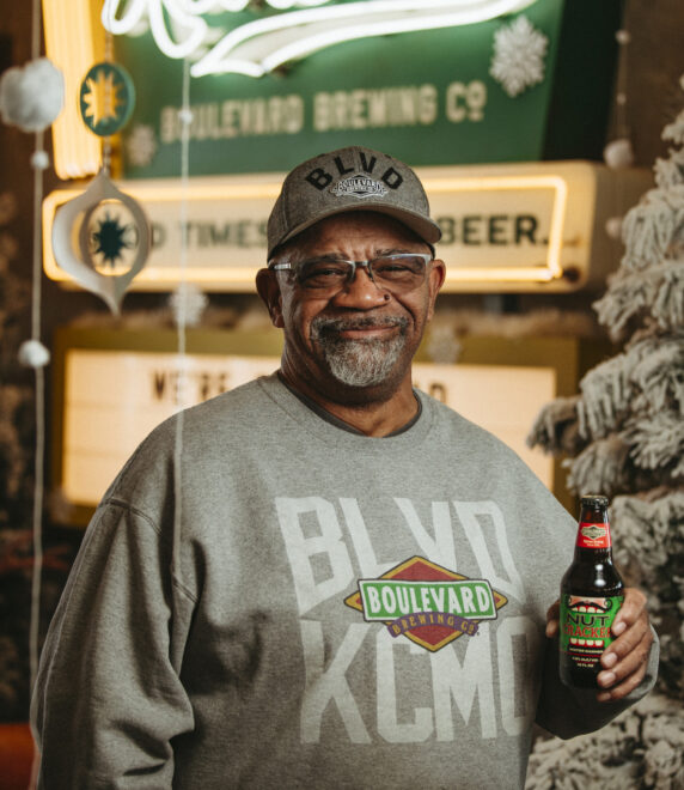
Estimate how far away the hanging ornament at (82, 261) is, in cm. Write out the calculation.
Opposite edges: (62, 205), (140, 273)
True size ≈ 21.1 cm
Apparent size = sqrt((140 - 62)^2 + (273 - 205)^2) = 103 px
Focal length ≈ 960 px
Distance = focal length * true size / apparent size = 960 * 21.1 / 103 = 196.7 cm
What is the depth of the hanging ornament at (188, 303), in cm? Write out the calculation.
Opposite edges: (188, 284), (188, 327)
True size ≈ 17.7 cm
Apparent size = 327 - 284 = 43 px
Distance = focal length * true size / apparent size = 960 * 17.7 / 43 = 395.2 cm
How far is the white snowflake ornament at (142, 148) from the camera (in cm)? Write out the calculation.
Opposite edges: (140, 123), (140, 168)
True size ≈ 18.4 cm
Apparent size = 168 - 123 = 45 px
Distance = focal length * true size / apparent size = 960 * 18.4 / 45 = 392.5 cm
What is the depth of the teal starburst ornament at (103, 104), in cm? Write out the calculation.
Opposite edges: (105, 61), (105, 138)
True size ≈ 15.8 cm
Apparent size = 138 - 61 = 77 px
Distance = focal length * true size / apparent size = 960 * 15.8 / 77 = 197.0 cm
